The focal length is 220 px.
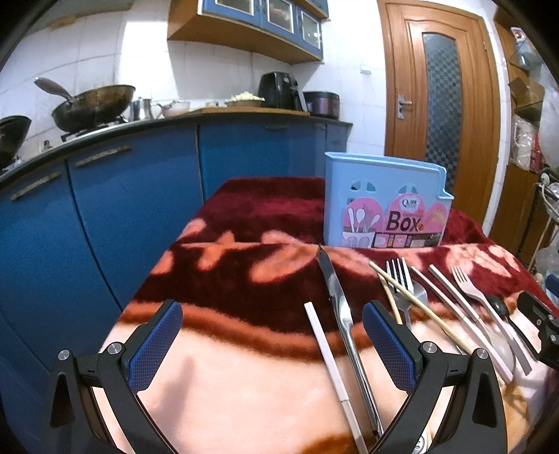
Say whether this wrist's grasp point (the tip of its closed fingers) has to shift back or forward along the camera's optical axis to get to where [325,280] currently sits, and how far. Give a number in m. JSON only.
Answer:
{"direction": "forward", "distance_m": 0.065}

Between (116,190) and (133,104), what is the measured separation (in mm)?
551

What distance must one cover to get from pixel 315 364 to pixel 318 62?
1.867 meters

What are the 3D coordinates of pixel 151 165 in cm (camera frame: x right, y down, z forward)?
(-32.1, -19.3, 47.3)

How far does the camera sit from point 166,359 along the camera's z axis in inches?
4.96

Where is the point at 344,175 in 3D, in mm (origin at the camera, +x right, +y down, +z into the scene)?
(77, -70, 222)

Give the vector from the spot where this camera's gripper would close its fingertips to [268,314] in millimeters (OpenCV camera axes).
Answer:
(-5, 27, 38)

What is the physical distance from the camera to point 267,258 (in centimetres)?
23.4

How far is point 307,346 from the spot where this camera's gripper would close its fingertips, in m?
0.050

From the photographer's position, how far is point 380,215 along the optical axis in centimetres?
23.5

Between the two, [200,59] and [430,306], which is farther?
[200,59]

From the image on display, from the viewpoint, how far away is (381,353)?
0.082m

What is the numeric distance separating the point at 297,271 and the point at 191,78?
3.954ft

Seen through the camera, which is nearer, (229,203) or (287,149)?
(229,203)

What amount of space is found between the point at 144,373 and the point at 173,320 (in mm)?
40

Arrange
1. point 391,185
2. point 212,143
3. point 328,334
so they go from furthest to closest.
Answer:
1. point 212,143
2. point 391,185
3. point 328,334

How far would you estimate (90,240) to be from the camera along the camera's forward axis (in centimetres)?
38.9

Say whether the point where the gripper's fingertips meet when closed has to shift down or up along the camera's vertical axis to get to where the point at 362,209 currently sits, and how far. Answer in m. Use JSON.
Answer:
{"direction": "up", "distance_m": 0.069}

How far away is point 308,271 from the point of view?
0.214 meters

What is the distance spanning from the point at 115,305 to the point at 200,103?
41.95 inches

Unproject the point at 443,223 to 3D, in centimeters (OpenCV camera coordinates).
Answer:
(24.2, -2.2, 24.0)

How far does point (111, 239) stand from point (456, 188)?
1.819 metres

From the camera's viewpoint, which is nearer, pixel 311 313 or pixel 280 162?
pixel 311 313

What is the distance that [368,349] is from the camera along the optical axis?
0.133 m

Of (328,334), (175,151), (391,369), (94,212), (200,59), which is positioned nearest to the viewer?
(391,369)

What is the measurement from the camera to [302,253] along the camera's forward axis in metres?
0.242

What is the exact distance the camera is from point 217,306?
175mm
